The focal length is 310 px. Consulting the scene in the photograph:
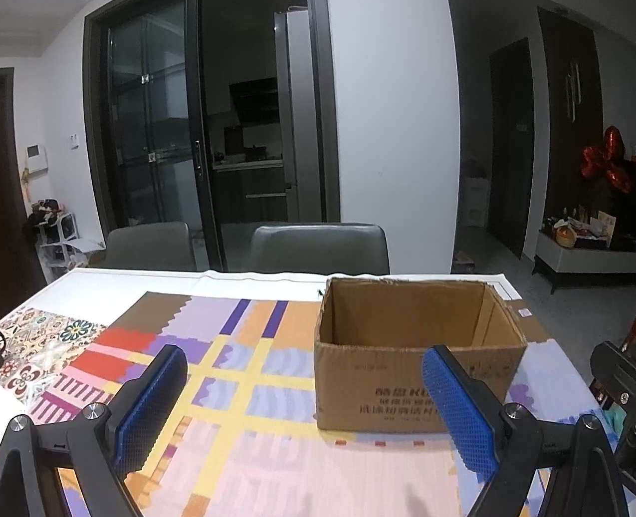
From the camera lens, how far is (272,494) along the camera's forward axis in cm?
26.6

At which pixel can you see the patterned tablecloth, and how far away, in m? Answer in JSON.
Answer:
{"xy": [258, 447], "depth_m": 0.328}

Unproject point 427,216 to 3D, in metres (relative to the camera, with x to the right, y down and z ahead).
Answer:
(0.541, -0.208, 1.443)

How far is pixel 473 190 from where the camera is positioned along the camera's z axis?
10.464 feet

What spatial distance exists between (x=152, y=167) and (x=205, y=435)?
1.711m

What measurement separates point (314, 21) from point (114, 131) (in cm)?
138.5

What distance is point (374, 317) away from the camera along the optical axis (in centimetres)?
43.3

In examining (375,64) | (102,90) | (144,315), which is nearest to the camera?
(144,315)

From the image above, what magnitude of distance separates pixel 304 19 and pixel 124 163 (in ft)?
4.544

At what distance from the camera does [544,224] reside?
202.0 centimetres

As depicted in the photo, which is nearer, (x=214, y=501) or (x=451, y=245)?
(x=214, y=501)

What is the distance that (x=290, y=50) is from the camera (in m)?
1.370

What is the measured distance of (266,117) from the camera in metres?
3.370

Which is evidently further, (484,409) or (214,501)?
(214,501)

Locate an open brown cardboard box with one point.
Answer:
(418, 368)

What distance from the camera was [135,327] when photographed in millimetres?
574

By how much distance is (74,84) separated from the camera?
1.291 metres

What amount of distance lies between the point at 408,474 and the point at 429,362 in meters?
0.281

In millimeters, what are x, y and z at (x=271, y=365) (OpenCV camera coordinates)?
(-75, 175, 476)
